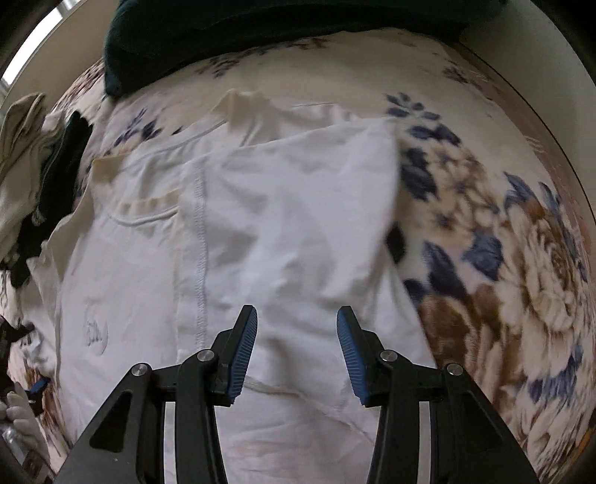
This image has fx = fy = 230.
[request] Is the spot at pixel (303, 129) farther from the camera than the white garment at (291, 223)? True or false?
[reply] true
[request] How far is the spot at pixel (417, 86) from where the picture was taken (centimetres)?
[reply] 21.6 cm
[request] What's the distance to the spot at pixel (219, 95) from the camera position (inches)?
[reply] 9.1 in
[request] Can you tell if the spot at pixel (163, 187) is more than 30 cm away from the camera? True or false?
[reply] false
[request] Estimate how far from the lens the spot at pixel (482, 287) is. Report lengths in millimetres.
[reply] 147 mm
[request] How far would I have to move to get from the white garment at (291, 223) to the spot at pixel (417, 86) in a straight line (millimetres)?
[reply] 258 mm
